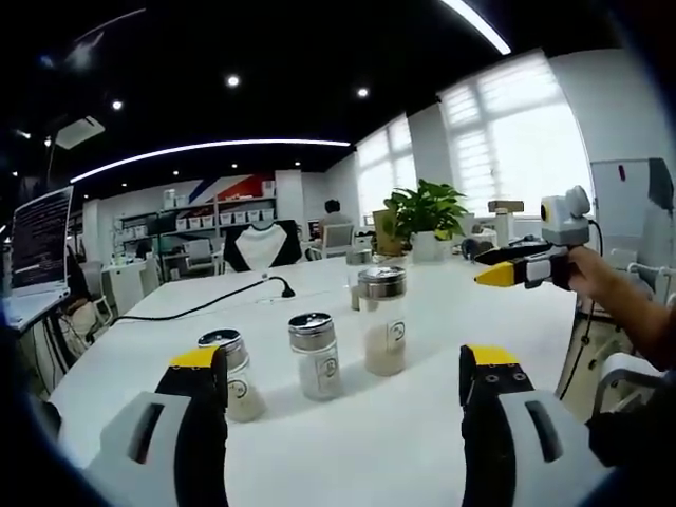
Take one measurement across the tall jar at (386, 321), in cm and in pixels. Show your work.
Physical size ≈ 4.6 cm
Opposite edges: (361, 321), (404, 321)
Apparent size = 404 − 361 = 43 px
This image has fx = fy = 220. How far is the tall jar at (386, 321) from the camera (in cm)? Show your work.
Depth = focal length × physical size ÷ apparent size = 220 × 4.6 ÷ 43 = 23.5 cm
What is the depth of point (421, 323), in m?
0.35
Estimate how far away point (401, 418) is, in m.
0.16
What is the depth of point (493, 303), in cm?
37.4
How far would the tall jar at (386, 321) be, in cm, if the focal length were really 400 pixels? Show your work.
Depth = focal length × physical size ÷ apparent size = 400 × 4.6 ÷ 43 = 42.8 cm
